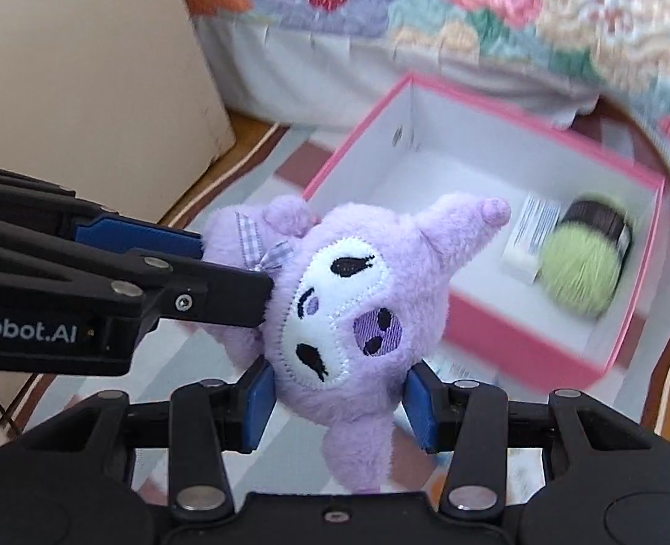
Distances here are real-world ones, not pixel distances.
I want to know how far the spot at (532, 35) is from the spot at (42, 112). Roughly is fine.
45 cm.
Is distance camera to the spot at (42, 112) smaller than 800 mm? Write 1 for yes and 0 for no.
1
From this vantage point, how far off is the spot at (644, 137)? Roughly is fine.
36 cm.
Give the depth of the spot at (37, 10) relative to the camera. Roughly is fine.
27 cm.
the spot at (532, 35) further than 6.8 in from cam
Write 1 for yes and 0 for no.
1
